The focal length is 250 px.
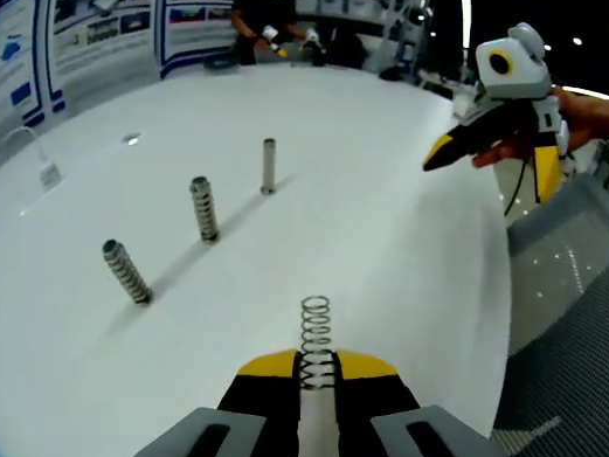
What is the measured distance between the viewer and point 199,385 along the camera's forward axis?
11.5 cm

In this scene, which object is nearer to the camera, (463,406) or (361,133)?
(463,406)

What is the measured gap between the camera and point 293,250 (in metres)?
0.20

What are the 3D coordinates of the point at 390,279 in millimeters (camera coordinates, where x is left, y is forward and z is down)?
(-69, 187, 41)

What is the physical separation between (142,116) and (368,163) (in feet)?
1.64

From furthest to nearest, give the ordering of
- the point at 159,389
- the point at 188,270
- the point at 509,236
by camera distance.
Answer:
the point at 509,236, the point at 188,270, the point at 159,389

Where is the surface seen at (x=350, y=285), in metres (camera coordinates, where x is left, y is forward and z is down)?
(-0.034, 0.180, 0.043)

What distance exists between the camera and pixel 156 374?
0.370 ft

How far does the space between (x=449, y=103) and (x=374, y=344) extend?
146.3 cm

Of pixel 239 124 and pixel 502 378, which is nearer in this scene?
pixel 502 378

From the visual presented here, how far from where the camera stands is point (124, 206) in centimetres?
21.7

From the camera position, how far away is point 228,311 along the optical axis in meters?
0.15

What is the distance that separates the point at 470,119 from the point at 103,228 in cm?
39.8

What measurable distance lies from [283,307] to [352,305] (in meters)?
0.05

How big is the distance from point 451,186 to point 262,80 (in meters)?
0.72

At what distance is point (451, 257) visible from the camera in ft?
0.70

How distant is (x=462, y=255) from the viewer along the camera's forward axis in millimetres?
217

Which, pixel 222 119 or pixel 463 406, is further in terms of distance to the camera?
pixel 222 119

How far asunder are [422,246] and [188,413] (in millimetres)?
234

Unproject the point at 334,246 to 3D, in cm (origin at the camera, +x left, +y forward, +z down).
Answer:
(-2.6, 20.8, 1.5)

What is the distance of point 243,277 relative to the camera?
0.18m

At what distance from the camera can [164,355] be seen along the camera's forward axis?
4.86 inches

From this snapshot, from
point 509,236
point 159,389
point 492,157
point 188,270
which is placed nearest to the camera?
point 159,389
